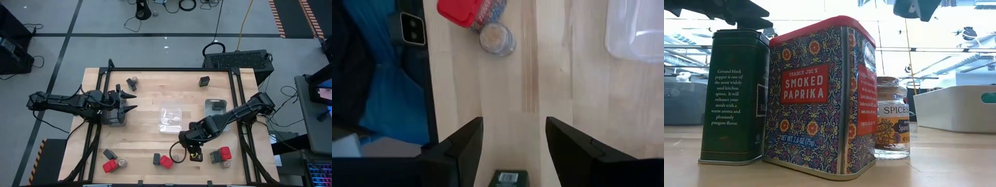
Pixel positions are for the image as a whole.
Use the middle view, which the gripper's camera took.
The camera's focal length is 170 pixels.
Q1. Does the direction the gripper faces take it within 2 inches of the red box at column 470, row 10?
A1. no

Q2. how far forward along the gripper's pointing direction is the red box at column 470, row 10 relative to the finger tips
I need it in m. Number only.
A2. 0.105

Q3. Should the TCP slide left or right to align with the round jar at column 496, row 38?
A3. left

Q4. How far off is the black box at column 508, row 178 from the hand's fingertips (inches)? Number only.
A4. 7.6

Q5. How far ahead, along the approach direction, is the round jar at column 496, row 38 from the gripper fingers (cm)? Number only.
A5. 11.3

